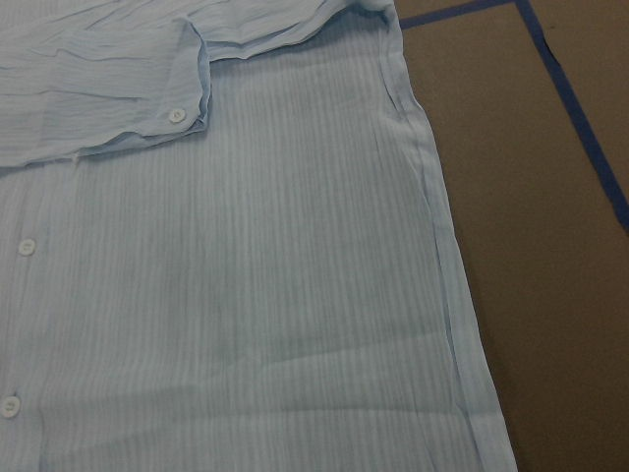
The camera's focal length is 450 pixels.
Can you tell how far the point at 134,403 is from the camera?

That's 27.2 centimetres.

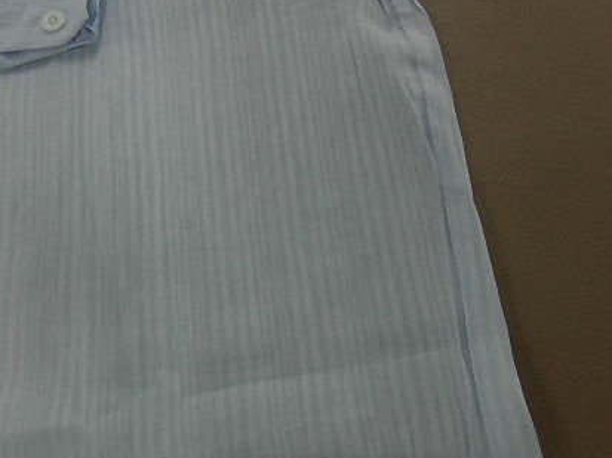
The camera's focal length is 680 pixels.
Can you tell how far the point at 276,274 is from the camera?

That's 28.4 centimetres.

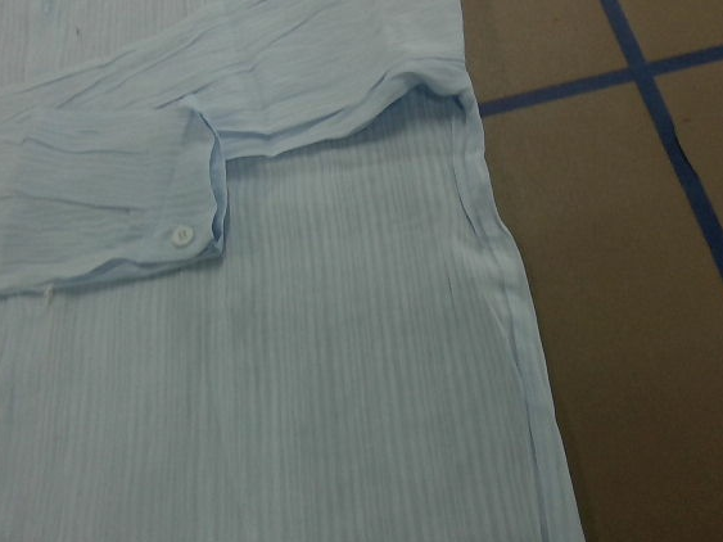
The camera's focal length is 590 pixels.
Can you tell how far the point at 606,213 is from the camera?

That's 30.7 centimetres.

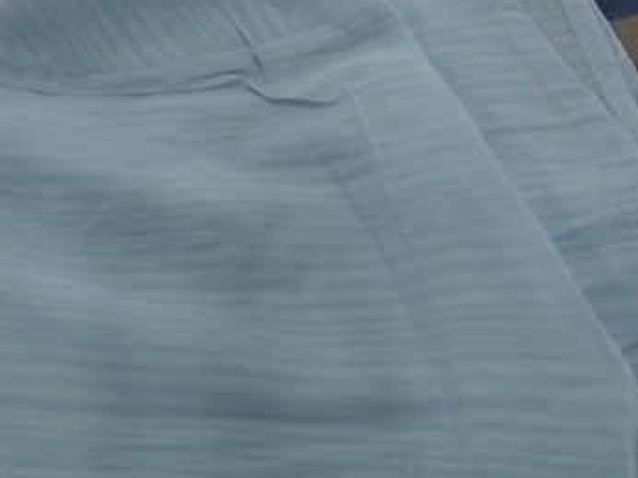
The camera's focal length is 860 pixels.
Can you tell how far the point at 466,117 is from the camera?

That's 24.7 centimetres.

